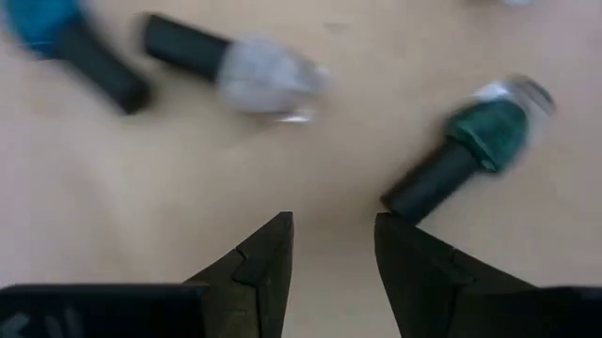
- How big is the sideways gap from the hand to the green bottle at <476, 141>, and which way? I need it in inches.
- Just about 1.8 inches to the right.
